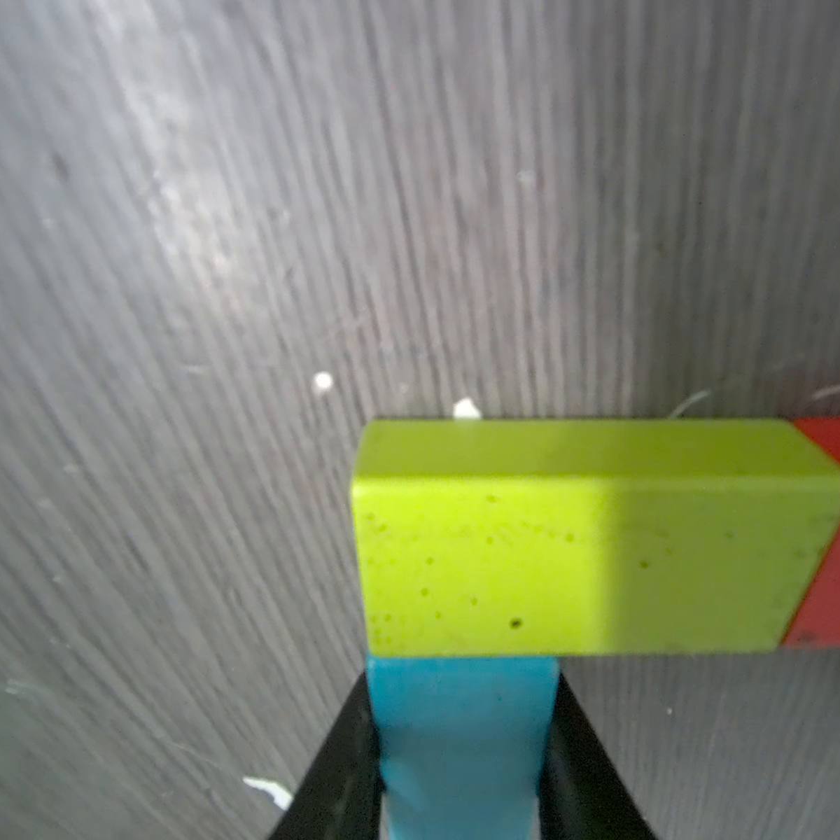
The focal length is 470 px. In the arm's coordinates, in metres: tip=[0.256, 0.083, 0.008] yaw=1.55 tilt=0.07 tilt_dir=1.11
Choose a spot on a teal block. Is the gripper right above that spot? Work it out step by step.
Teal block: pixel (463, 757)
Going straight down, the gripper lands at: (469, 692)
Gap right in the picture ≈ -0.001 m
Gap up in the picture ≈ 0.006 m (measured in the arm's xy plane; from this camera angle, the point appears below the landing spot)
Picture right, in the arm's axes = (cos(yaw), sin(yaw)) = (cos(1.55), sin(1.55)) = (0.021, 1.000)
Picture up, in the arm's axes = (-sin(yaw), cos(yaw)) = (-1.000, 0.021)
Move = gap right · picture right + gap up · picture up = -0.001 · (0.021, 1.000) + 0.006 · (-1.000, 0.021) = (-0.006, -0.001) m
Target = tip + move = (0.256, 0.083) + (-0.006, -0.001) = (0.250, 0.082) m
Distance to move = √((-0.006)² + (-0.001)²) = 0.006 m
Lined up (within 0.02 m)? 0.006 < 0.02, so yes
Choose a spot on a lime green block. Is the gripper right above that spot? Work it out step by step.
Lime green block: pixel (584, 539)
Going straight down, the gripper lands at: (469, 692)
Gap right in the picture ≈ 0.013 m
Gap up in the picture ≈ 0.051 m
Picture right, in the arm's axes = (cos(yaw), sin(yaw)) = (cos(1.55), sin(1.55)) = (0.021, 1.000)
Picture up, in the arm's axes = (-sin(yaw), cos(yaw)) = (-1.000, 0.021)
Move = gap right · picture right + gap up · picture up = 0.013 · (0.021, 1.000) + 0.051 · (-1.000, 0.021) = (-0.051, 0.014) m
Target = tip + move = (0.256, 0.083) + (-0.051, 0.014) = (0.205, 0.097) m
Distance to move = √((-0.051)² + 0.014²) = 0.053 m
Lined up (within 0.02 m)? 0.053 ≥ 0.02, so no
